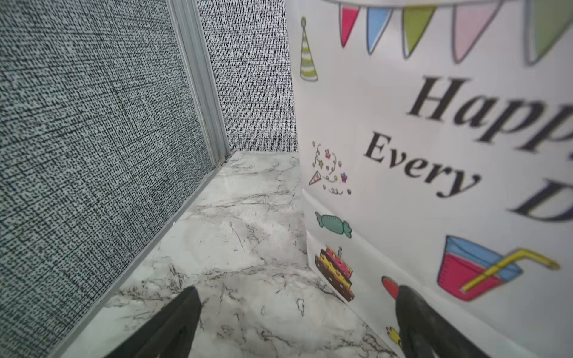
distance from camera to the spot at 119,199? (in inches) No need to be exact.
approx. 11 inches
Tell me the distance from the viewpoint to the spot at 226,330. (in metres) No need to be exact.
approx. 0.18 metres
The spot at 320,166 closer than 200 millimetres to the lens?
yes
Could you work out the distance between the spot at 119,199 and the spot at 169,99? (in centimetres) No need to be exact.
approx. 18 centimetres
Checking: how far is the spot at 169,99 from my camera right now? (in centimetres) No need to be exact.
approx. 37 centimetres
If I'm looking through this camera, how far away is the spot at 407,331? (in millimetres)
approx. 83 millimetres
